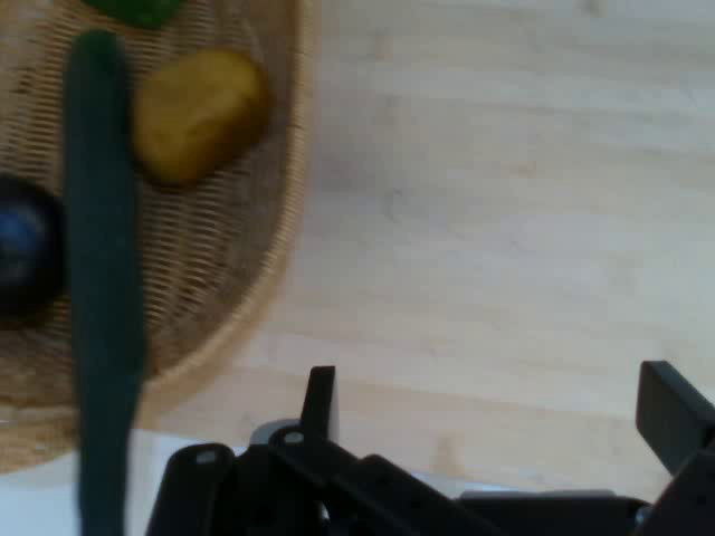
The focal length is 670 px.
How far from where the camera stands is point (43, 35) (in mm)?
470

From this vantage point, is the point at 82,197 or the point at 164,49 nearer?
the point at 82,197

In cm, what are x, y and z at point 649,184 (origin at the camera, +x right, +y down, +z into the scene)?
(18.0, -5.1, 42.1)

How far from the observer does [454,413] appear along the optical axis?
38.9cm

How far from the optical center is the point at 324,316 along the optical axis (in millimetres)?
412

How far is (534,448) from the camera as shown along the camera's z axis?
38.0cm

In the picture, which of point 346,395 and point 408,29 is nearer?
point 346,395

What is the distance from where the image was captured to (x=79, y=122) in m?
0.392

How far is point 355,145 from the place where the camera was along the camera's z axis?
0.442 metres

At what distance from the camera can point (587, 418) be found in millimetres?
383

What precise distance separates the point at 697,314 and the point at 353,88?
0.255 m

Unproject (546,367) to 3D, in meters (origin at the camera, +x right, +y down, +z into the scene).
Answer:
(0.109, 0.058, 0.393)

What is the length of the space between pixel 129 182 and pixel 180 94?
0.061 m

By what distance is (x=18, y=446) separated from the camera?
0.293m

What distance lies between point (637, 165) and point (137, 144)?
12.00 inches

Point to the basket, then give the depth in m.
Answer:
[275,247], 0.345 m

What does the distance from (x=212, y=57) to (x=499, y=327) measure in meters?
0.234

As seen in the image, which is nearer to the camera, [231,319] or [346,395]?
[231,319]
